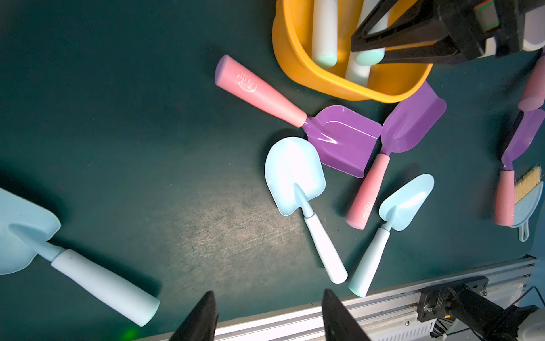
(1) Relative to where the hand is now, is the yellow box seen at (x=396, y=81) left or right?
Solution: right
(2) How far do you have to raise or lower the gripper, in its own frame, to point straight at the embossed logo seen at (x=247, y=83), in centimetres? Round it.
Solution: up by 8
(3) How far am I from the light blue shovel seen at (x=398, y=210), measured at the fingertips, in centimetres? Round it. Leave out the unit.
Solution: 29
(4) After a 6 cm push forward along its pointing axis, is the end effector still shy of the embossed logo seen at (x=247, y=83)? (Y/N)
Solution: Y
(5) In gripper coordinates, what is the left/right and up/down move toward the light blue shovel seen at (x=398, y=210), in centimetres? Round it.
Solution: right by 21; down by 9
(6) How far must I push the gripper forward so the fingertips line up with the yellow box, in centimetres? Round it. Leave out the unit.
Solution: 17
